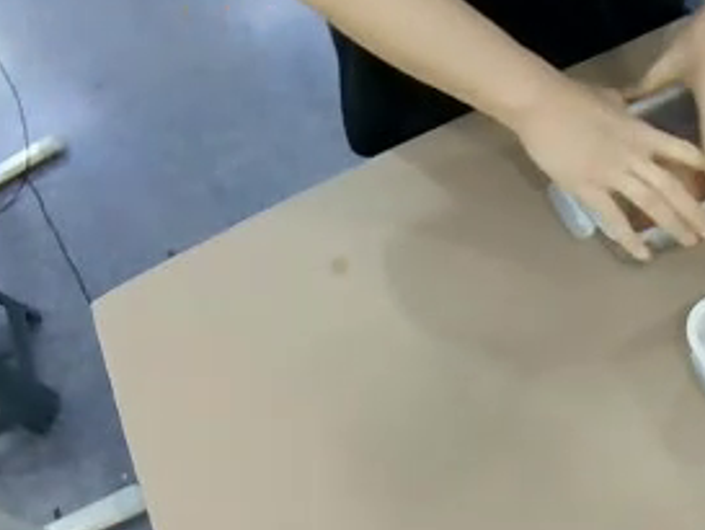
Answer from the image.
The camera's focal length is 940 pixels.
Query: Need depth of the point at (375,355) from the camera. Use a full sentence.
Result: The camera sees the point at (375,355) at a depth of 85.3 centimetres.
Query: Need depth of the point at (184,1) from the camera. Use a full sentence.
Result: The camera sees the point at (184,1) at a depth of 250.8 centimetres.
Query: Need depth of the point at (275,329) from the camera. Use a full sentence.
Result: The camera sees the point at (275,329) at a depth of 89.4 centimetres.
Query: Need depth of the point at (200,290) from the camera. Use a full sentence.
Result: The camera sees the point at (200,290) at a depth of 94.2 centimetres.
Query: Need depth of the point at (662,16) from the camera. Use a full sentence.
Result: The camera sees the point at (662,16) at a depth of 100.2 centimetres.
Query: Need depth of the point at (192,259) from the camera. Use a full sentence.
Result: The camera sees the point at (192,259) at a depth of 96.2 centimetres.
